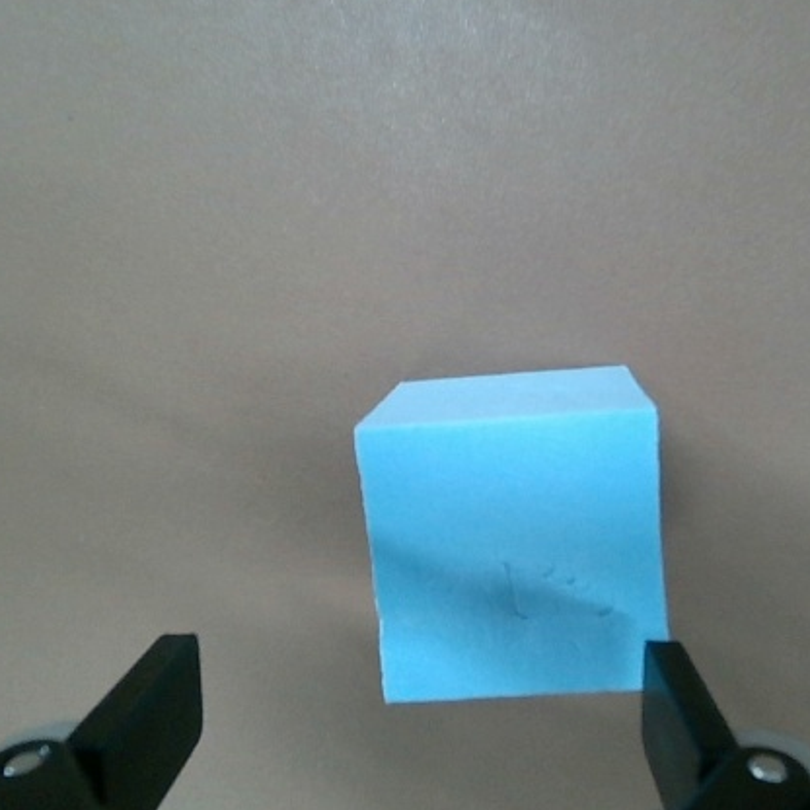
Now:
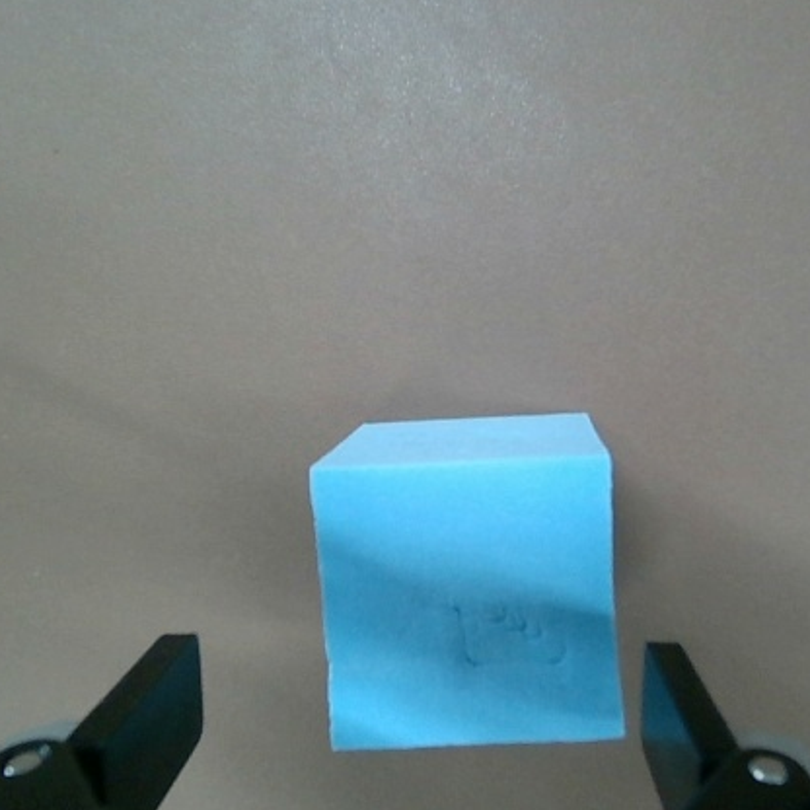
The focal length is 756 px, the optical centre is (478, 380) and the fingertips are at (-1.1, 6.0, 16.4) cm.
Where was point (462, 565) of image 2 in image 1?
[509, 520]
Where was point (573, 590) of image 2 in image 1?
[621, 544]
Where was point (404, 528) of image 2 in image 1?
[448, 485]
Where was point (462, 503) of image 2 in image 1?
[506, 458]
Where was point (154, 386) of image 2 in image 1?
[182, 351]
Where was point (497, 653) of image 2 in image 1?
[546, 606]
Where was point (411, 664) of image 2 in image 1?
[461, 618]
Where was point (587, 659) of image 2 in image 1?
[634, 610]
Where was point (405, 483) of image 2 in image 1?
[447, 439]
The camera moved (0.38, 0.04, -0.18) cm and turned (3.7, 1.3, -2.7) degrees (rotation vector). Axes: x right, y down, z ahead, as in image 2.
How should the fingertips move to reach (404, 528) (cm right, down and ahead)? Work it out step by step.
In image 1: (448, 485)
Lens distortion: small
Corrected for the turn = (448, 485) rotated by (-3.7, -1.3, 2.7) degrees = (424, 533)
Disparity in x = 424 − 404 = 20 px
Pixels from centre = 424 − 478 = -54 px
Depth = (focal length × move right − pixels from centre × move ahead) / disparity = (756 × 0.38 − (-54) × (-0.18)) / 20 = (287.28 − 9.72) / 20 = 277.56 / 20 = 13.9 cm
Right of the camera = (x − centre x) × depth / focal length = (404 − 478) × 13.9 / 756 = -1.4 cm
Down from the camera = (y − centre y) × depth / focal length = (528 − 380) × 13.9 / 756 = 2.7 cm
Offset = (right, down, depth) − fingertips = (-1.4, 2.7, 13.9) − (-1.1, 6.0, 16.4) = (-0.3, -3.3, -2.5) cm
Between the fingers? no
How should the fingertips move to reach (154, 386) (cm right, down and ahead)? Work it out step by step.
In image 1: (182, 351)
Lens distortion: small
Corrected for the turn = (182, 351) rotated by (-3.7, -1.3, 2.7) degrees = (163, 385)
Disparity in x = 163 − 154 = 9 px, too small to triangulate
Depth ≈ 20.8 cm
Right of the camera = (x − centre x) × depth / focal length = (154 − 478) × 20.8 / 756 = -8.9 cm
Down from the camera = (y − centre y) × depth / focal length = (386 − 380) × 20.8 / 756 = 0.2 cm
Offset = (right, down, depth) − fingertips = (-8.9, 0.2, 20.8) − (-1.1, 6.0, 16.4) = (-7.8, -5.8, 4.4) cm
Between the fingers? no
